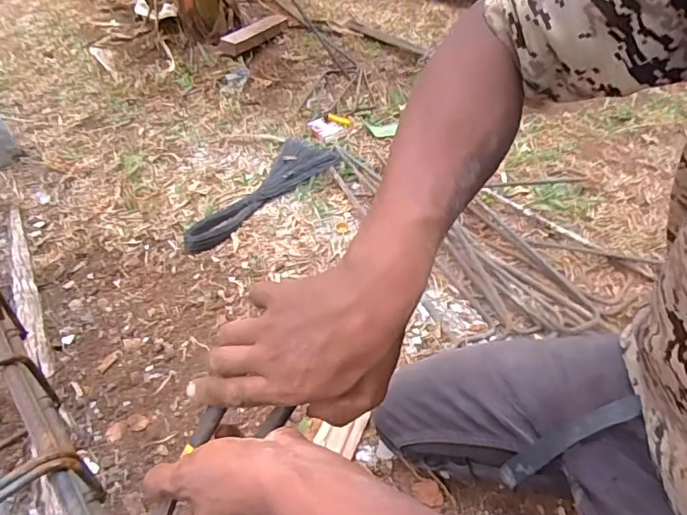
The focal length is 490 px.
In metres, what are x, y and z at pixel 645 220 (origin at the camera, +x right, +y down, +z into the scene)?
(0.639, -0.079, 1.074)

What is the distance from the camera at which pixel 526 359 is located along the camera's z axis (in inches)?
22.85

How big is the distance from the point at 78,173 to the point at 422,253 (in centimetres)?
119.4

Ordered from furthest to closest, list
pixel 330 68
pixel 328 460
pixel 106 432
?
1. pixel 330 68
2. pixel 106 432
3. pixel 328 460

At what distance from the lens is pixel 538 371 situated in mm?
557

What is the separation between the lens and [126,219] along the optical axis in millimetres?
1070

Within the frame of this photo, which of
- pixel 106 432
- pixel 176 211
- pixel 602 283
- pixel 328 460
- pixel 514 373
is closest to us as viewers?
pixel 328 460

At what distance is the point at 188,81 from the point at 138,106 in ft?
0.551

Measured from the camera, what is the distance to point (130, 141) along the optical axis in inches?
52.15

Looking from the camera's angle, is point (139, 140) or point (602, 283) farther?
point (139, 140)

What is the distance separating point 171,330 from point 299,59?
1.059 meters

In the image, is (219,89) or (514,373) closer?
(514,373)

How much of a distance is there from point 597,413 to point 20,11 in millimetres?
2640

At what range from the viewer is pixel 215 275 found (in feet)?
3.098

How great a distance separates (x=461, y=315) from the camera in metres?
0.890

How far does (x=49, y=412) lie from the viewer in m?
0.533

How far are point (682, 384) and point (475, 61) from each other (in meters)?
0.236

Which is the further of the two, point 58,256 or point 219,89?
point 219,89

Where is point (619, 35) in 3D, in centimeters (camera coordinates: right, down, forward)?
(15.9, -12.8, 29.2)

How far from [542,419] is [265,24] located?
153.9 cm

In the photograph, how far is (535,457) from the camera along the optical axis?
49.9cm

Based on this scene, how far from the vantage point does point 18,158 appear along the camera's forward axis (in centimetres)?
126.9

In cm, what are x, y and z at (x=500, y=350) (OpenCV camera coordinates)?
(19.1, 11.3, 60.8)
